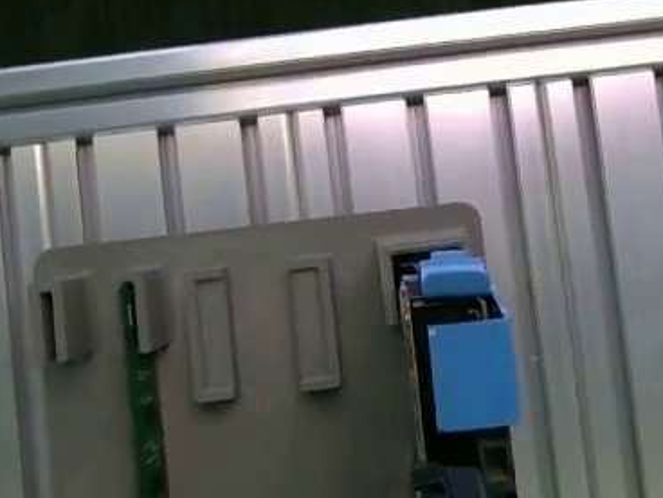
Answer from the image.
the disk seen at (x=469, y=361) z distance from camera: 0.175 m
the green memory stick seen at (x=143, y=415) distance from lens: 0.319 m
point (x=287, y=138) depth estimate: 0.338 m
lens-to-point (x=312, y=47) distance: 0.334 m
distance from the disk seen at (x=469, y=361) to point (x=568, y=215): 0.175 m
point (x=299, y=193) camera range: 0.338 m
